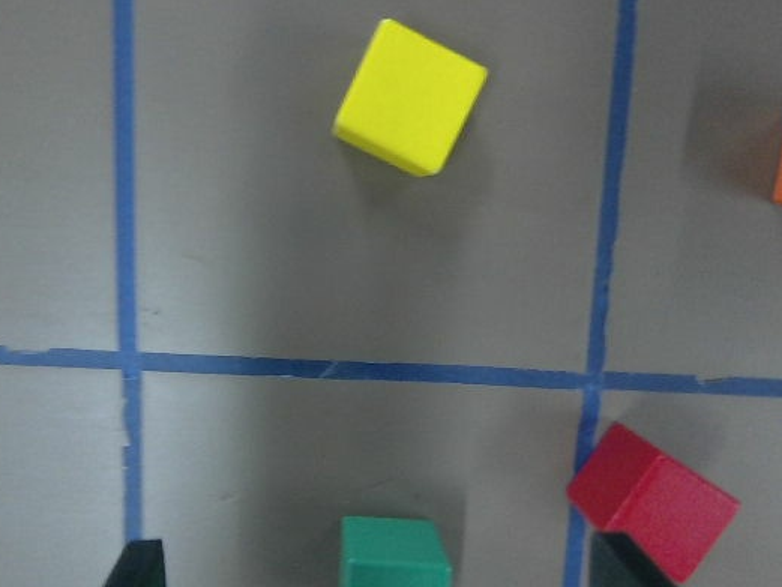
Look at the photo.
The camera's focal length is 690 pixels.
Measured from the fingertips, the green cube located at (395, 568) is 7.9in away.
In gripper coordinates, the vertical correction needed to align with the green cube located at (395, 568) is 3.7in down.
